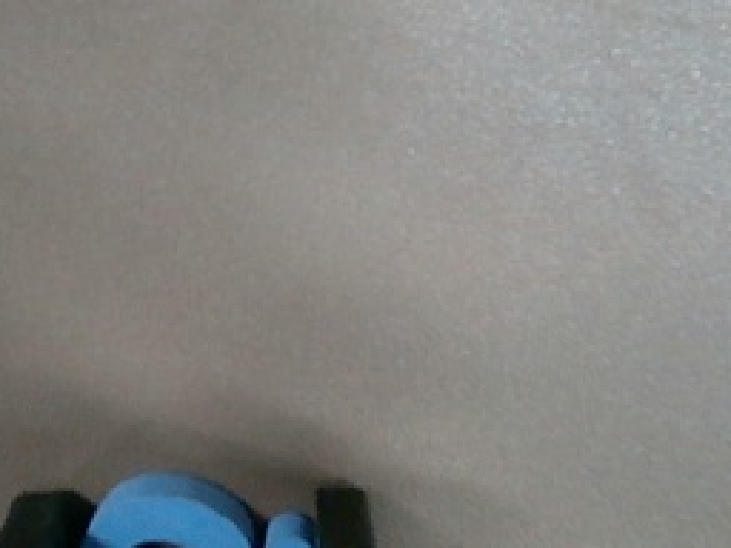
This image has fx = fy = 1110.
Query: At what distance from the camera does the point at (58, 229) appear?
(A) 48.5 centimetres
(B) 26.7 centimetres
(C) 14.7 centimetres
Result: (C) 14.7 centimetres
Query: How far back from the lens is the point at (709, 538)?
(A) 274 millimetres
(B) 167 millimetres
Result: (B) 167 millimetres
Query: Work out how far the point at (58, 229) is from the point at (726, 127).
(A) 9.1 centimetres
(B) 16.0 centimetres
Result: (A) 9.1 centimetres
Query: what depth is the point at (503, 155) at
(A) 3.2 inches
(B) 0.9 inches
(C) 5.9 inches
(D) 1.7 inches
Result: (C) 5.9 inches
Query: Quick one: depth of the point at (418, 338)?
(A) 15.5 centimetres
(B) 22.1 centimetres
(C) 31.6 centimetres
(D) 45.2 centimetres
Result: (A) 15.5 centimetres
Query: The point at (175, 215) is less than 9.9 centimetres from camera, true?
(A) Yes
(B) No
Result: (B) No
